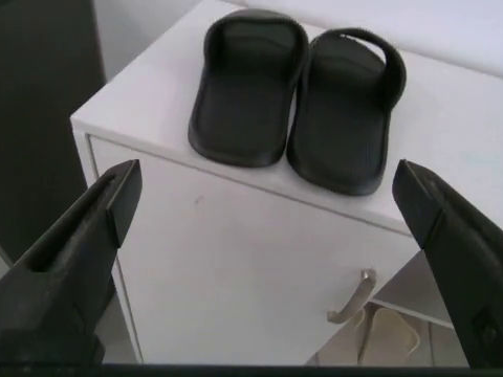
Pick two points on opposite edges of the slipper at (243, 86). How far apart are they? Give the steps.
True size ≈ 9.0 cm
Endpoints: (202, 77), (292, 97)
Size in pixels = √((292 - 202)² + (97 - 77)²) = 92 px
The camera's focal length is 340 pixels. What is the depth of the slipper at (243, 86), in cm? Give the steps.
Distance = focal length · true size / size in pixels = 340 · 9.0 / 92 = 33.3 cm
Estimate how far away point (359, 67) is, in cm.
34.7
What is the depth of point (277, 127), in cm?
30.7
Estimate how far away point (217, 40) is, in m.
0.34
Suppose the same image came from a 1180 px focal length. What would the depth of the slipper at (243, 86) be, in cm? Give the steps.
Distance = focal length · true size / size in pixels = 1180 · 9.0 / 92 = 115.4 cm
